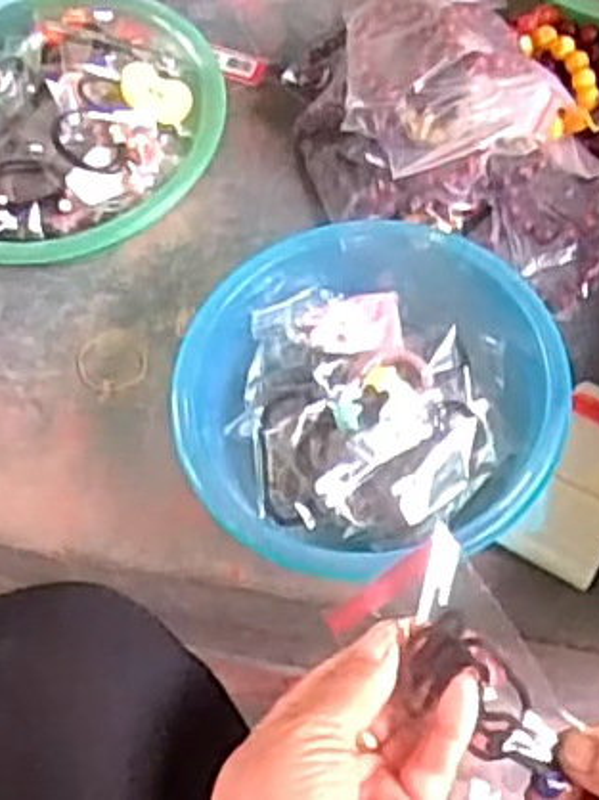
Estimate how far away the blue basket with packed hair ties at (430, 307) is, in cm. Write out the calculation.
Edges: (169, 393), (573, 393)
Physical size ≈ 24.8 cm
Size in the image = 573 − 169 = 404 px
Focal length ≈ 1070 px
Depth = focal length × physical size ÷ size in the image = 1070 × 24.8 ÷ 404 = 65.7 cm
